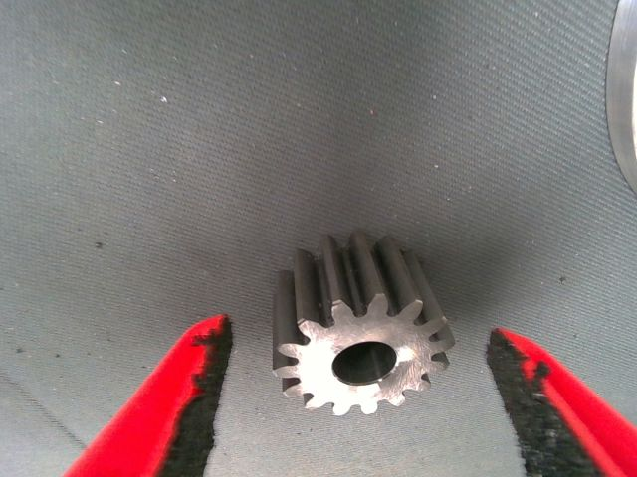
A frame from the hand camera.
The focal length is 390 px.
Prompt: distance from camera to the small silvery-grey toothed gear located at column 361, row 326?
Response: 0.081m

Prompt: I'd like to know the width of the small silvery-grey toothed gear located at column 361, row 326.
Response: 0.040m

